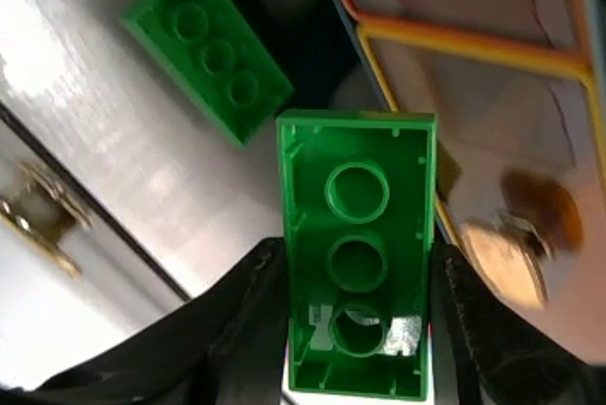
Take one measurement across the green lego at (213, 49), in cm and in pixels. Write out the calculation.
Actual size ≈ 3.4 cm
Opposite edges: (176, 82), (245, 21)
Apparent size = √((245 - 176)² + (82 - 21)²) = 92 px
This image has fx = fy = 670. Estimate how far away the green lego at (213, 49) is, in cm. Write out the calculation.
Depth = focal length · actual size / apparent size = 670 · 3.4 / 92 = 24.8 cm
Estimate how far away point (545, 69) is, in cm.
15.4
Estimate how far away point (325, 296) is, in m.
0.14
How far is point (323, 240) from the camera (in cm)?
13.8
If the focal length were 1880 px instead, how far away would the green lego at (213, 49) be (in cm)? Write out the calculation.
Depth = focal length · actual size / apparent size = 1880 · 3.4 / 92 = 69.5 cm
